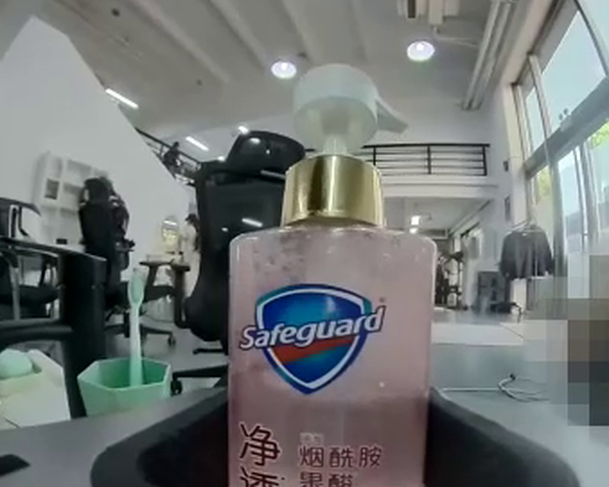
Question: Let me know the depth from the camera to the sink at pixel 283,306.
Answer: I can't tell, because I don't see any sink.

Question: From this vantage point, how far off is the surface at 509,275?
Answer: Around 12.5ft.

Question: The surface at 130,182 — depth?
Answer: Around 14.6ft.

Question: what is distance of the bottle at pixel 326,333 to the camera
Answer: Around 0.2ft.

